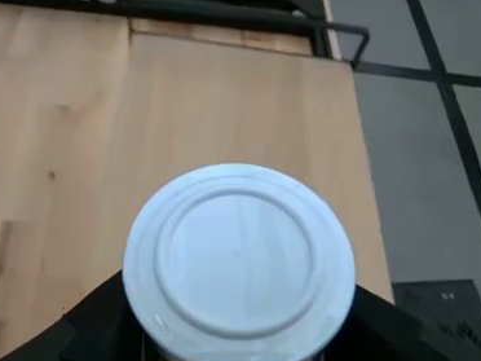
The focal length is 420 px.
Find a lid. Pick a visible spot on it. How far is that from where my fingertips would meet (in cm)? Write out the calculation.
Where the fingertips would meet: at (231, 286), depth ≈ 10.9 cm
Lid: at (238, 268), depth ≈ 8.0 cm
Forward = object depth - fingertip depth = 8.0 - 10.9 = -2.9 cm
Right of the fingertips ≈ -0.1 cm
Down from the fingertips ≈ -0.8 cm
Total distance = √(forward² + right² + down²) = √((-2.9)² + (-0.1)² + (-0.8)²) = 3.0 cm
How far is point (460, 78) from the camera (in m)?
1.845
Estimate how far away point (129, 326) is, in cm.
7.9
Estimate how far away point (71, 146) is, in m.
0.476
